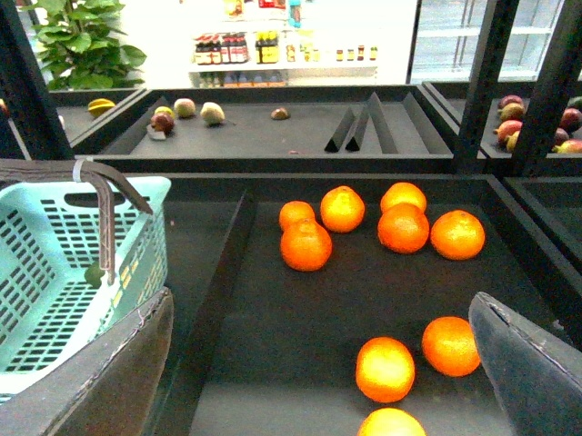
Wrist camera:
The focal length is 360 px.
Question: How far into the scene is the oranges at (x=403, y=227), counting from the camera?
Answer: Looks like 69.8 centimetres.

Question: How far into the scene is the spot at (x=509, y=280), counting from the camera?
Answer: Looks like 66.4 centimetres.

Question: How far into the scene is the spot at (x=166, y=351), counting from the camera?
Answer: Looks like 9.5 centimetres.

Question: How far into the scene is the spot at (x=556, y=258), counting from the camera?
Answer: Looks like 61.3 centimetres.

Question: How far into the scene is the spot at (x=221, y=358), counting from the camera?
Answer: Looks like 56.1 centimetres.

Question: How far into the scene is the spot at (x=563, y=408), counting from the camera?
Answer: Looks like 7.0 centimetres.

